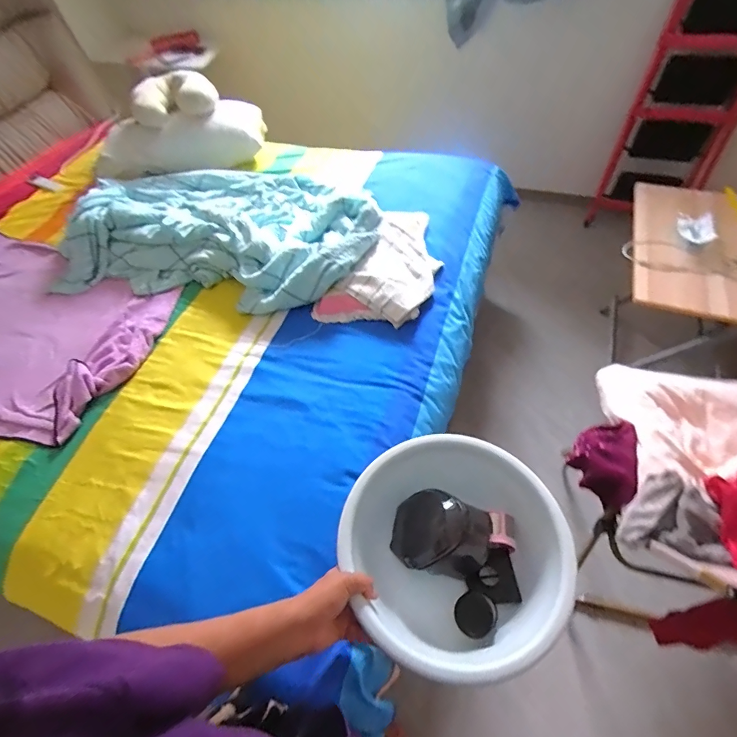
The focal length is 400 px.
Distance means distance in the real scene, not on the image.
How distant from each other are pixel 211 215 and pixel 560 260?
2.020 meters

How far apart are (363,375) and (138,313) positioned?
2.433ft

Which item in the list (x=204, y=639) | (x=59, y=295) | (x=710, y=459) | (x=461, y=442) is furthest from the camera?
(x=59, y=295)

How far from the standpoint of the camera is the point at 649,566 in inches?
37.13

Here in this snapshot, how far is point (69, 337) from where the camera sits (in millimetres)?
1209

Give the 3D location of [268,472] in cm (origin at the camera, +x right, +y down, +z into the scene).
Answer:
(-22.2, 23.0, 89.0)

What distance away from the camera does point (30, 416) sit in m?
1.015

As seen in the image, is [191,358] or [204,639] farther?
[191,358]

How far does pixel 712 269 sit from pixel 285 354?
1.317m

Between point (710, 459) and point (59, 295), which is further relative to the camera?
point (59, 295)

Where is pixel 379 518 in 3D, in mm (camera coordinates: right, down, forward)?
(17, 226, 606)

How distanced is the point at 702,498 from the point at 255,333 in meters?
1.115

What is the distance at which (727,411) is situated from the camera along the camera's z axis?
101.8 cm

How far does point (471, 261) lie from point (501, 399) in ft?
3.424

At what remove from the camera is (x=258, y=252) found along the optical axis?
3.987ft

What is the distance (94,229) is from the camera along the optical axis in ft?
4.135

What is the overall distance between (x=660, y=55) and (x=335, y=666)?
8.101 feet

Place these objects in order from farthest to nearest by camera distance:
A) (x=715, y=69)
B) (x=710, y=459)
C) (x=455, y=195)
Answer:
(x=715, y=69) → (x=455, y=195) → (x=710, y=459)

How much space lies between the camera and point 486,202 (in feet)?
4.808

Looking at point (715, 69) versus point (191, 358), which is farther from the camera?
point (715, 69)

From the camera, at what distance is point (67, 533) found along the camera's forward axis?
2.835ft

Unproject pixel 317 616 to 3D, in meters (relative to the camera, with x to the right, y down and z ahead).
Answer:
(-0.056, 0.273, 0.442)

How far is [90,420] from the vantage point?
39.21 inches
